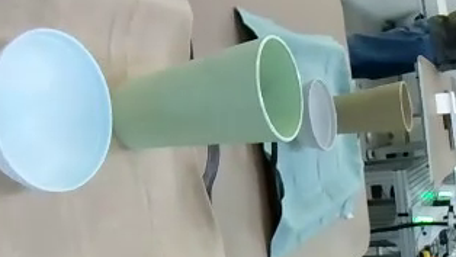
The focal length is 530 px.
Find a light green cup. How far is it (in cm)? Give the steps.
Pixel: (238, 95)
Endpoints: (205, 58), (209, 143)
Apparent size = √((209 − 205)² + (143 − 58)²) = 85 px
Physical size ≈ 7.2 cm
Depth = focal length × physical size ÷ apparent size = 530 × 7.2 ÷ 85 = 44.9 cm
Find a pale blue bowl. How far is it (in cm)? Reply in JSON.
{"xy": [45, 100], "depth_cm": 37.2}
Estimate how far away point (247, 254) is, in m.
0.794
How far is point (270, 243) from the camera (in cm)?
85.5
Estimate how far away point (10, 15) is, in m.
0.373
